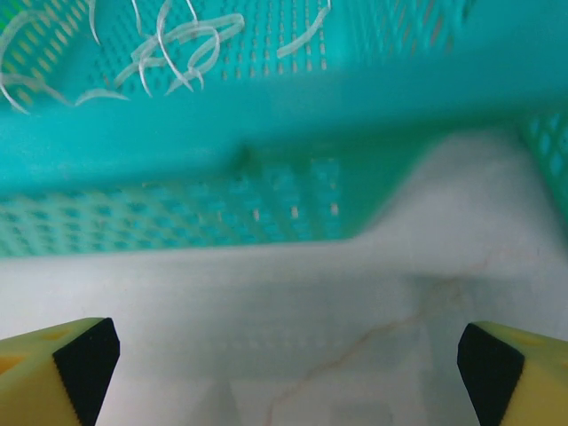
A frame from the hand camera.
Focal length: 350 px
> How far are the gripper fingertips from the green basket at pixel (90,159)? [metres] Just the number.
0.068
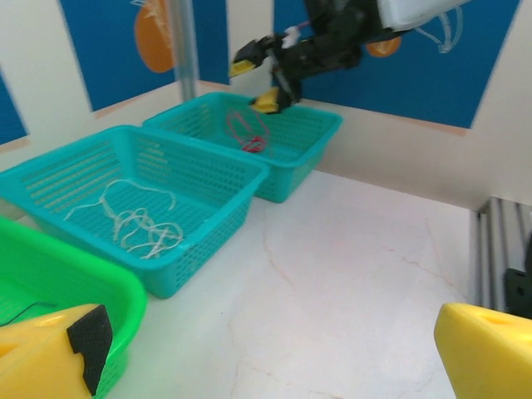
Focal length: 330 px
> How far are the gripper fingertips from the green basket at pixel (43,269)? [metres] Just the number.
0.401
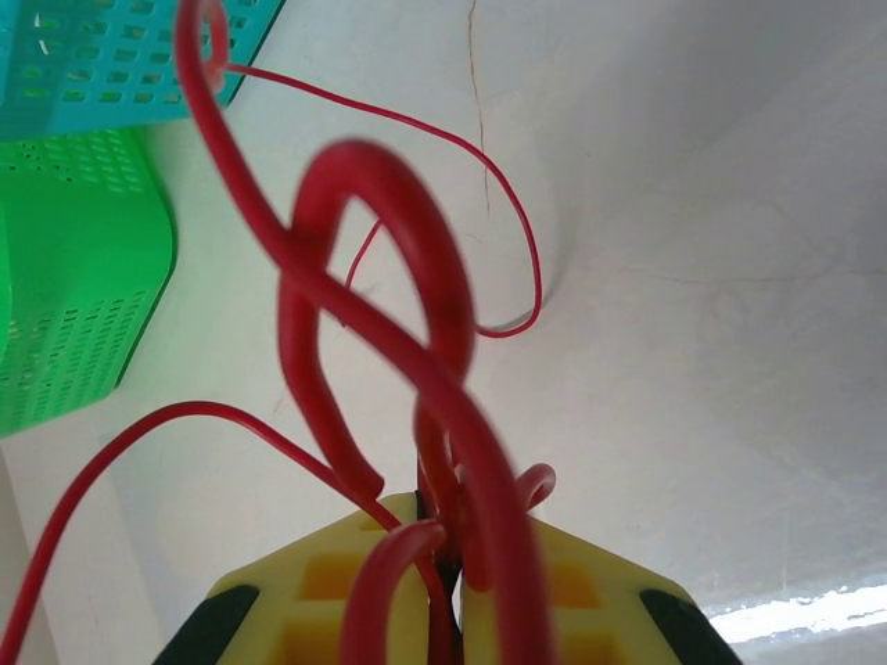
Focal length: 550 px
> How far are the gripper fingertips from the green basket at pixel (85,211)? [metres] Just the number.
0.266
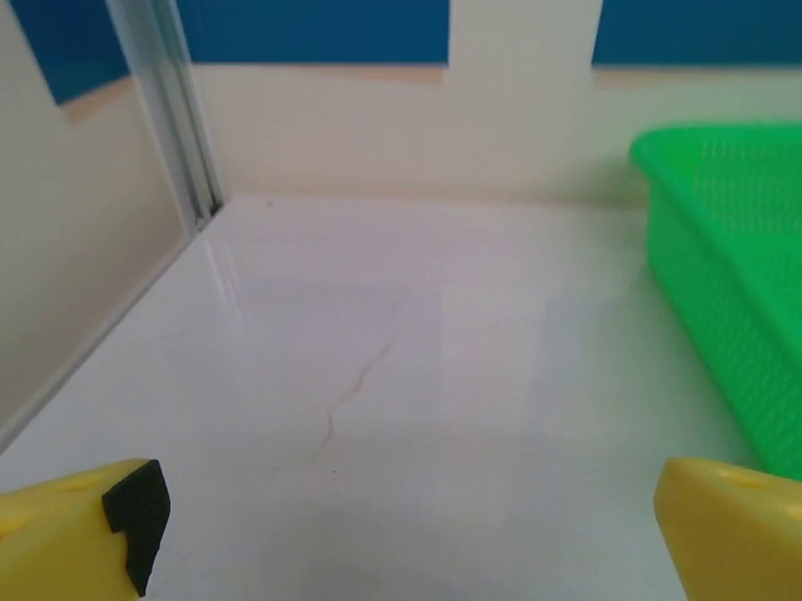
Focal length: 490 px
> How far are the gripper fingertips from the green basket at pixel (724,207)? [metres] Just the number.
0.424
